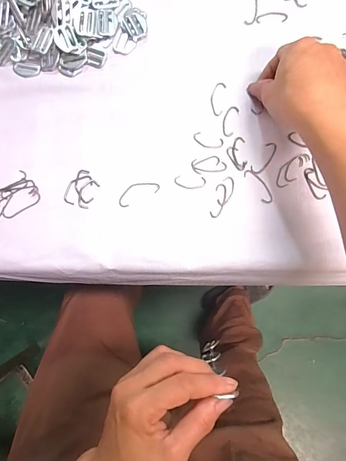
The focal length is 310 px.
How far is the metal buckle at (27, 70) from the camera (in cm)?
36.3
